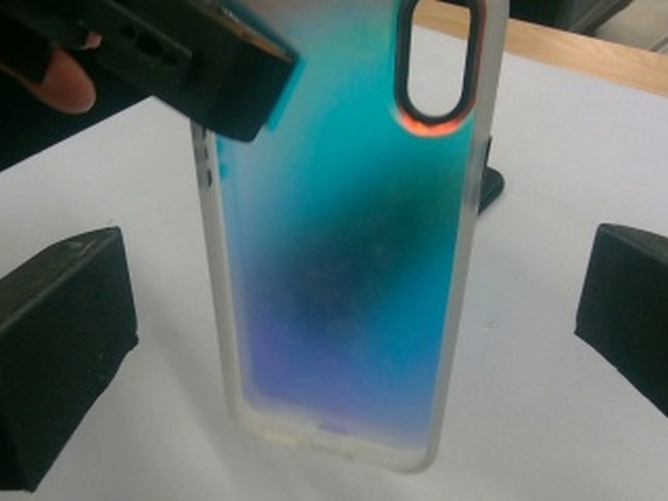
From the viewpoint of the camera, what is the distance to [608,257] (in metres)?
0.085

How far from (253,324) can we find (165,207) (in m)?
0.228

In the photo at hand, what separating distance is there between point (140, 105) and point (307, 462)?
0.389 m

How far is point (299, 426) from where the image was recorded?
0.518 ft

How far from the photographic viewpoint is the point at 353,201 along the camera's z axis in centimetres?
11.9

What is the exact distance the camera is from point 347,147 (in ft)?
0.370

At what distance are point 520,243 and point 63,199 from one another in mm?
349

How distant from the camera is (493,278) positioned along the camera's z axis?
26.0 cm

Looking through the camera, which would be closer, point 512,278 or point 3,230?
point 512,278

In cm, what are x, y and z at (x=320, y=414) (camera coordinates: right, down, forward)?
(-0.5, 5.6, 15.4)

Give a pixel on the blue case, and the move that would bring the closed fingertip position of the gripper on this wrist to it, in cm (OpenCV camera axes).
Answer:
[341, 259], offset (-0.4, -0.4, 1.5)

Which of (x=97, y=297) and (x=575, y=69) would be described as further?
(x=575, y=69)

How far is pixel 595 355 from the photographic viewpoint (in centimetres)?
22.2

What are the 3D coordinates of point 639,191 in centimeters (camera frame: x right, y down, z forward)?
(19.2, -3.8, 28.8)

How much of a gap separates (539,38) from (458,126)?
454 mm

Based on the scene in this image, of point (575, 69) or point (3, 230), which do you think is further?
point (575, 69)

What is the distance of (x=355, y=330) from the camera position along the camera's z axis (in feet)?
0.451

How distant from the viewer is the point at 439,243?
11.9 cm
